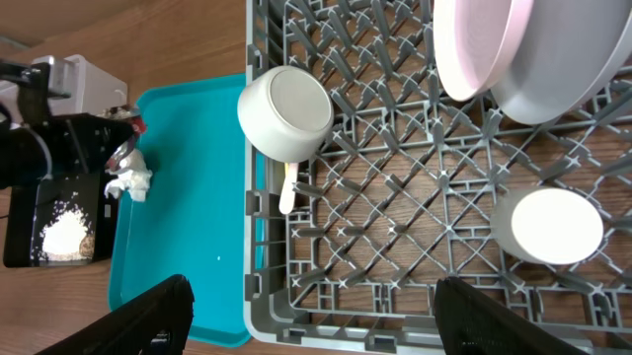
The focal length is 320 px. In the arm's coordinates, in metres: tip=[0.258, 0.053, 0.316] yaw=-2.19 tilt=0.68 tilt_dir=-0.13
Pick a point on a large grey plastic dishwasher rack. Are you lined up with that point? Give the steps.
Large grey plastic dishwasher rack: pixel (418, 162)
Going straight down, the gripper lands at: (407, 244)
Offset right in the picture ≈ 0.018 m
Offset up in the picture ≈ 0.097 m
Picture right, in the arm's axes = (cos(yaw), sin(yaw)) = (cos(-2.19), sin(-2.19)) = (-0.580, -0.814)
Picture up, in the arm's axes = (-sin(yaw), cos(yaw)) = (0.814, -0.580)
Move = offset right × picture right + offset up × picture up = 0.018 × (-0.580, -0.814) + 0.097 × (0.814, -0.580) = (0.069, -0.071) m
Goal = tip + move = (0.258, 0.053) + (0.069, -0.071) = (0.327, -0.018) m
Distance to move = √(0.069² + (-0.071)²) = 0.099 m
Lined up (within 0.02 m)? 0.099 ≥ 0.02, so no
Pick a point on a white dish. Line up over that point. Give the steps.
White dish: pixel (576, 47)
Going straight down, the gripper lands at: (407, 244)
Offset right in the picture ≈ 0.149 m
Offset up in the picture ≈ 0.166 m
Picture right, in the arm's axes = (cos(yaw), sin(yaw)) = (cos(-2.19), sin(-2.19)) = (-0.580, -0.814)
Picture up, in the arm's axes = (-sin(yaw), cos(yaw)) = (0.814, -0.580)
Move = offset right × picture right + offset up × picture up = 0.149 × (-0.580, -0.814) + 0.166 × (0.814, -0.580) = (0.049, -0.218) m
Goal = tip + move = (0.258, 0.053) + (0.049, -0.218) = (0.307, -0.165) m
Distance to move = √(0.049² + (-0.218)²) = 0.223 m
Lined up before the move (within 0.02 m)? 0.223 ≥ 0.02, so no
